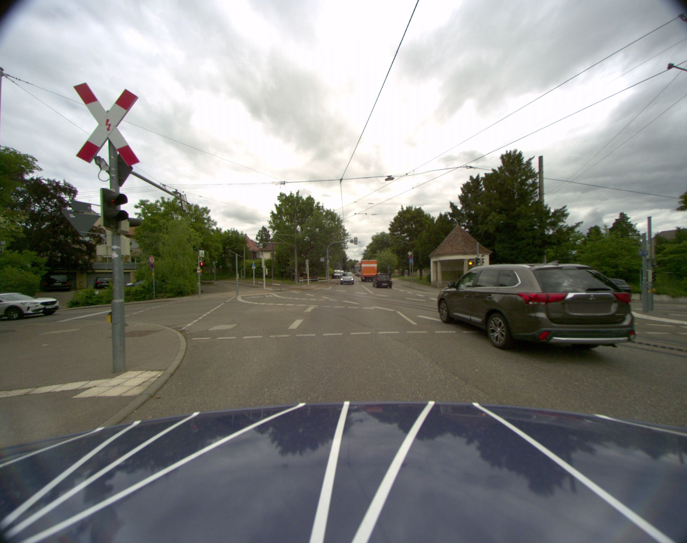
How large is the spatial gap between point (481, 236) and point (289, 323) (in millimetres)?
24102

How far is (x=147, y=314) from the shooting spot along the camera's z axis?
519 inches

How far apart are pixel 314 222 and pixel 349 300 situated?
19693 millimetres

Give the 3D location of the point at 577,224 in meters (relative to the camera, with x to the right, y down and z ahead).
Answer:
(18.50, -3.67, 19.56)

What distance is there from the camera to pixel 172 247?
2245 cm

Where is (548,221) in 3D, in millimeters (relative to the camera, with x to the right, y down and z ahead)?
(16888, -4059, 20423)

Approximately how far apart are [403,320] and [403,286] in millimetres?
22398

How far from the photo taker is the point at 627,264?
21565 mm

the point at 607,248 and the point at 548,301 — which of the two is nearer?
the point at 548,301

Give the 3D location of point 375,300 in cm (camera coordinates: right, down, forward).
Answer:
(195, 174, 1515)

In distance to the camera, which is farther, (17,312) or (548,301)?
(17,312)

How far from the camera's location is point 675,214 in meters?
11.6

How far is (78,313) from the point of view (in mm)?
15747

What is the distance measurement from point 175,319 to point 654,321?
14.0 meters

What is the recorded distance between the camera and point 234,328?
28.0ft

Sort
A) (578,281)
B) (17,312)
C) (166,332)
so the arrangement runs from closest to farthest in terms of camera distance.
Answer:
1. (578,281)
2. (166,332)
3. (17,312)

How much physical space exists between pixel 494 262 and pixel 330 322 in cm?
2194

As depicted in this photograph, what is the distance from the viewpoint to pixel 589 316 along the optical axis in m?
3.17

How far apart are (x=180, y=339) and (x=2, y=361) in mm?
3155

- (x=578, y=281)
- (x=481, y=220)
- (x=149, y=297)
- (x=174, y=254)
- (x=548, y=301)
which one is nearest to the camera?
(x=578, y=281)

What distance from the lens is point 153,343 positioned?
22.2 feet

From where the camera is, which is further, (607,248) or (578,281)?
(607,248)

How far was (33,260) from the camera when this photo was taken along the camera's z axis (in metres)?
23.1
